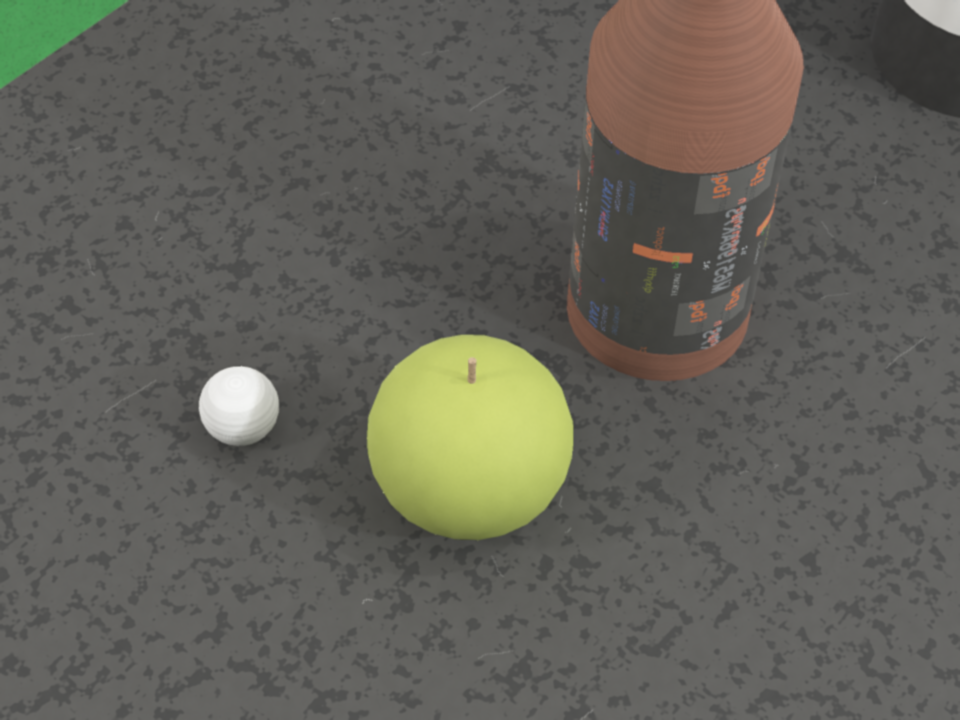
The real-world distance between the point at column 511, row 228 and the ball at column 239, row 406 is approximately 5 inches.
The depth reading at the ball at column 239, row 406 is 23 inches.
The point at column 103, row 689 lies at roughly 22 inches from the camera.
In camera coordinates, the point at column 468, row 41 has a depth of 29 inches.
